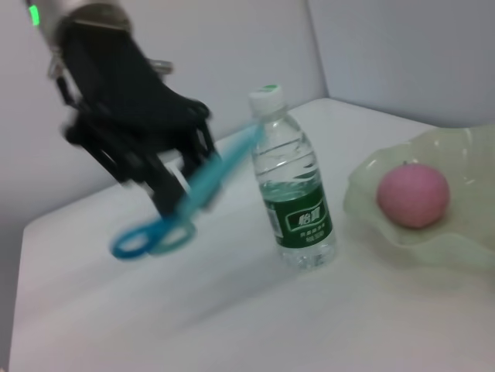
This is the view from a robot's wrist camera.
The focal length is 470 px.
Prompt: Which of the two, the white cap at <267, 101> or the bottle at <284, 158>, is physically smaller?
a: the bottle
b: the white cap
Response: b

Prompt: Using the bottle at <284, 158> as the anchor, which vertical direction in the image is the white cap at <267, 101>? Choose up or down.
a: down
b: up
Response: b

